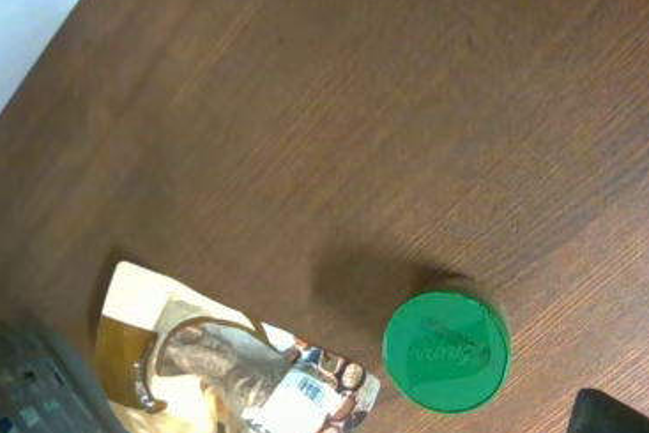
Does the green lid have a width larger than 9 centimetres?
no
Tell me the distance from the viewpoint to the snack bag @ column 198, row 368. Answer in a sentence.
The snack bag @ column 198, row 368 lies at roughly 41.6 centimetres from the camera.
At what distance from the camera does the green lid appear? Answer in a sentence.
The distance between the lens and the green lid is 30.5 centimetres.
